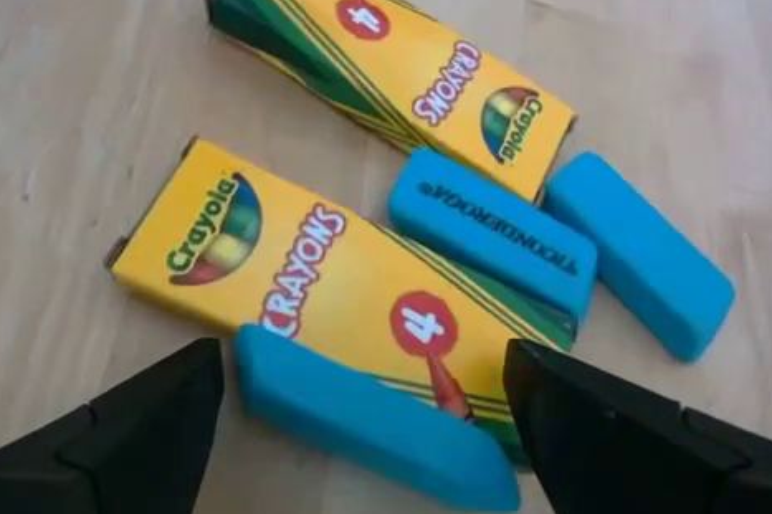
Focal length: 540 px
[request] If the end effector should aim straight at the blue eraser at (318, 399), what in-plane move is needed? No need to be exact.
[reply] left 1 centimetre, down 0 centimetres
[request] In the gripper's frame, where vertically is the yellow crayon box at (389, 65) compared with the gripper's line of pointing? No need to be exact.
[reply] up 6 centimetres
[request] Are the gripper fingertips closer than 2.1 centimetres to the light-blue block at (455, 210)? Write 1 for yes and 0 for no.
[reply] 0
